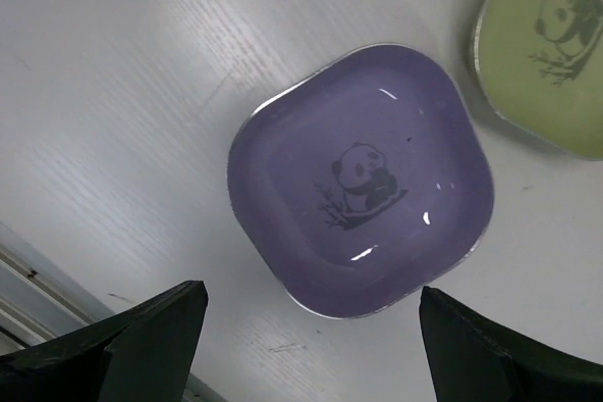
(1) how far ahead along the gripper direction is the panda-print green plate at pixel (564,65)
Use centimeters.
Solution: 17.6 cm
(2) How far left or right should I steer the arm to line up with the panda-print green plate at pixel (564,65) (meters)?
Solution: right by 0.160 m
